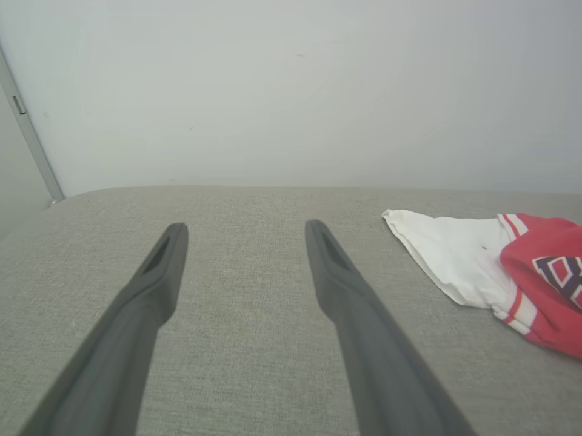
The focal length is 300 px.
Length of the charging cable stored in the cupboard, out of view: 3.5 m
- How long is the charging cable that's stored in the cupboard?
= 3.5 m
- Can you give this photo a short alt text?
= Two dark gripper fingers reach over a grey surface with a crumpled piece of fabric lying at the right.
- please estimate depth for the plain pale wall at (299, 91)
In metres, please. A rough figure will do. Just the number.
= 0.52
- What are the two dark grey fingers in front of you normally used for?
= They are normally used for gripping and holding objects.
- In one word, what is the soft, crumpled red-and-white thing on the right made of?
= Fabric
